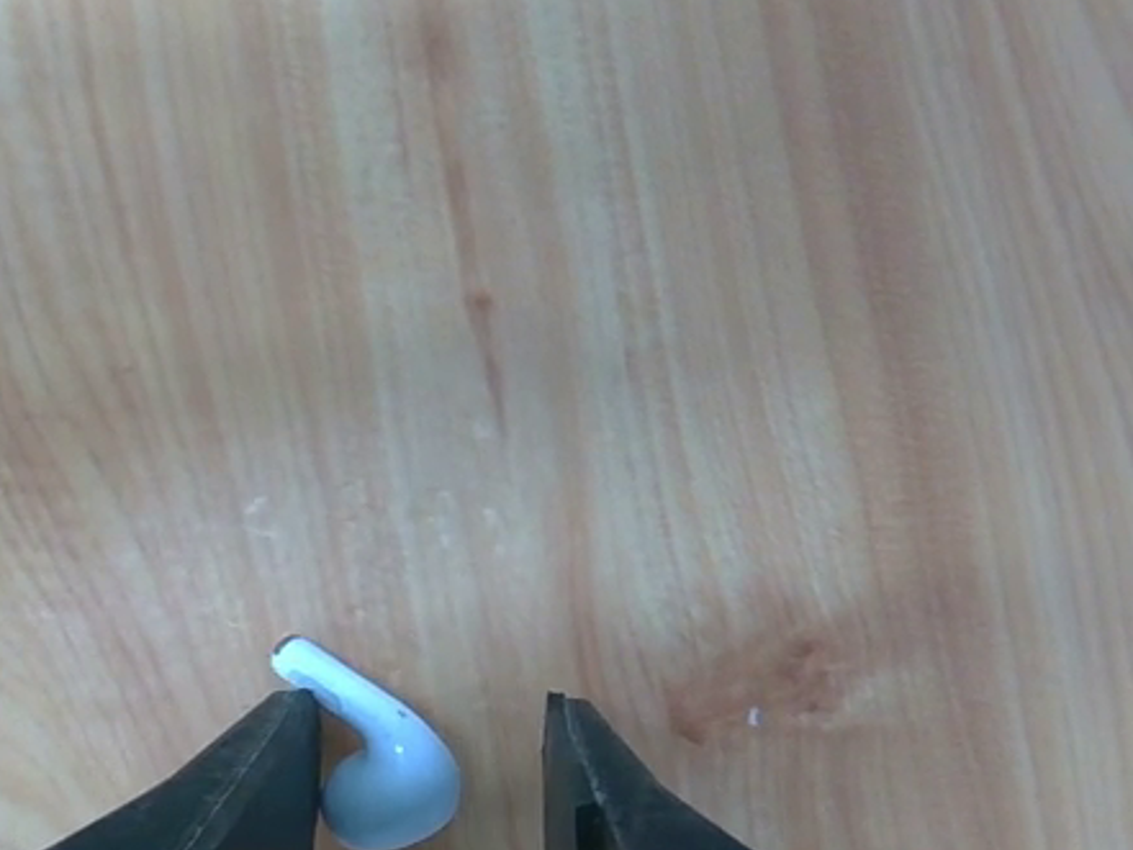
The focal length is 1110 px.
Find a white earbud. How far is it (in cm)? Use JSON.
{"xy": [396, 787], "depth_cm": 14.9}
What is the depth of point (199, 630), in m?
0.152
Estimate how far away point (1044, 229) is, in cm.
16.3
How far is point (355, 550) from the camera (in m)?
0.154
